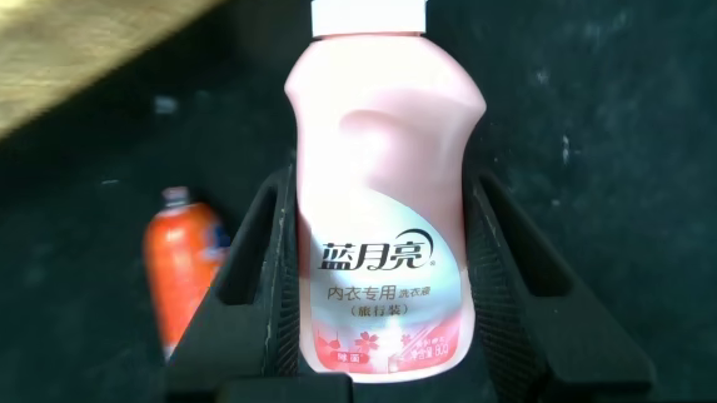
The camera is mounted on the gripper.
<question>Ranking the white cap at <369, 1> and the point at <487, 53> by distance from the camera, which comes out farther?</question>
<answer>point at <487, 53></answer>
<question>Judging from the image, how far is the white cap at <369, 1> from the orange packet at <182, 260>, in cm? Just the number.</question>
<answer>10.9</answer>
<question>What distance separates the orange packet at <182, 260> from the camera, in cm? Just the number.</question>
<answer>14.5</answer>
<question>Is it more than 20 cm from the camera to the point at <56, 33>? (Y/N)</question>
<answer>N</answer>
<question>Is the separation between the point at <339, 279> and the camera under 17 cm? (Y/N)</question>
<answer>Y</answer>
